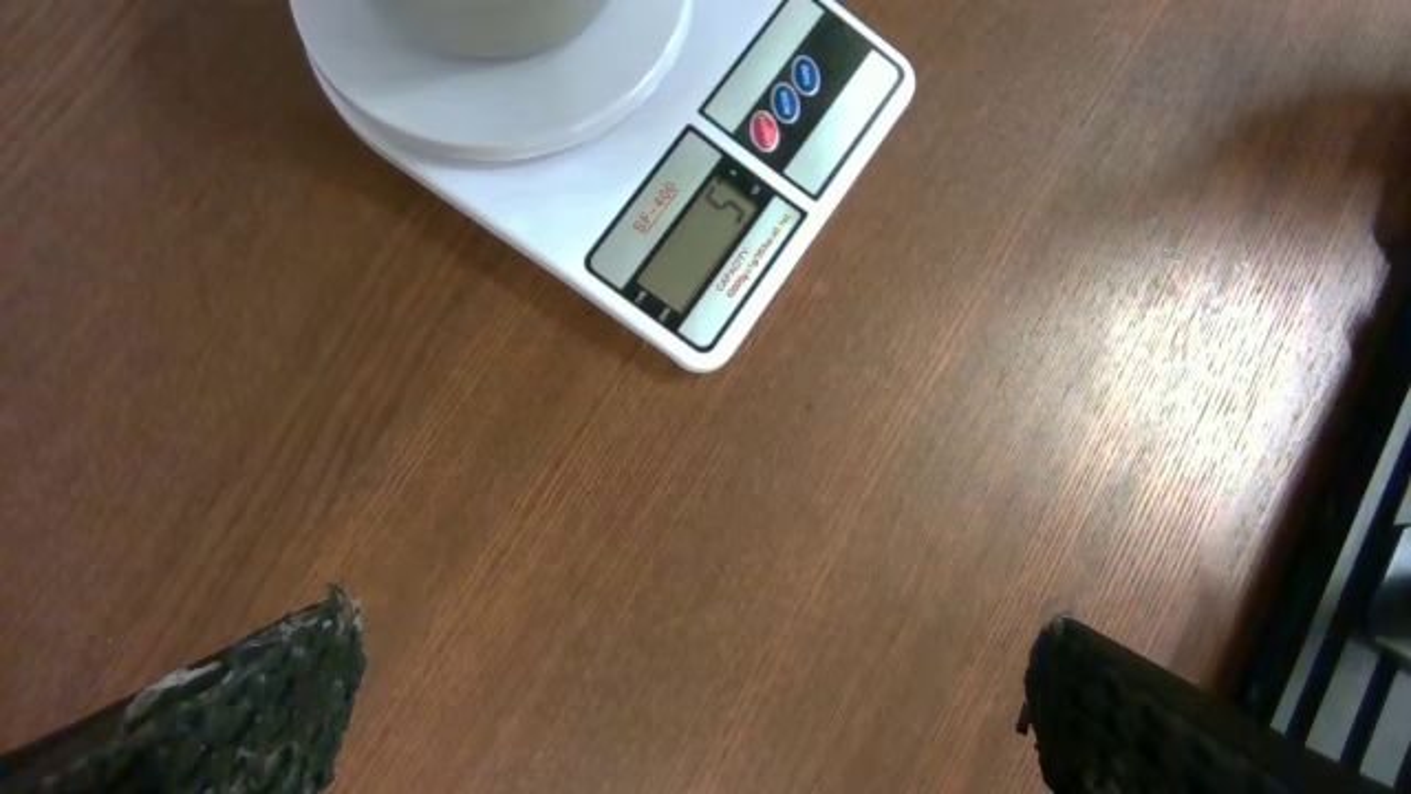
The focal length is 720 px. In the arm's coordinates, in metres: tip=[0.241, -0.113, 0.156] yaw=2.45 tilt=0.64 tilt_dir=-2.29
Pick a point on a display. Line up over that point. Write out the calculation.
Display: pixel (717, 219)
Going straight down, the gripper lands at: (690, 572)
Gap right in the picture ≈ 0.007 m
Gap up in the picture ≈ 0.129 m
Picture right, in the arm's axes = (cos(yaw), sin(yaw)) = (cos(2.45), sin(2.45)) = (-0.770, 0.638)
Picture up, in the arm's axes = (-sin(yaw), cos(yaw)) = (-0.638, -0.770)
Move = gap right · picture right + gap up · picture up = 0.007 · (-0.770, 0.638) + 0.129 · (-0.638, -0.770) = (-0.088, -0.095) m
New position = tip + move = (0.241, -0.113) + (-0.088, -0.095) = (0.153, -0.208) m
Distance to move = √((-0.088)² + (-0.095)²) = 0.129 m
Lined up before moving (within 0.02 m)? 0.129 ≥ 0.02, so no
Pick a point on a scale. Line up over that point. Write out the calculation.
Scale: pixel (653, 151)
Going straight down, the gripper lands at: (690, 572)
Gap right in the picture ≈ -0.016 m
Gap up in the picture ≈ 0.153 m
Picture right, in the arm's axes = (cos(yaw), sin(yaw)) = (cos(2.45), sin(2.45)) = (-0.770, 0.638)
Picture up, in the arm's axes = (-sin(yaw), cos(yaw)) = (-0.638, -0.770)
Move = gap right · picture right + gap up · picture up = -0.016 · (-0.770, 0.638) + 0.153 · (-0.638, -0.770) = (-0.085, -0.128) m
New position = tip + move = (0.241, -0.113) + (-0.085, -0.128) = (0.156, -0.241) m
Distance to move = √((-0.085)² + (-0.128)²) = 0.154 m
Lined up before moving (within 0.02 m)? 0.154 ≥ 0.02, so no
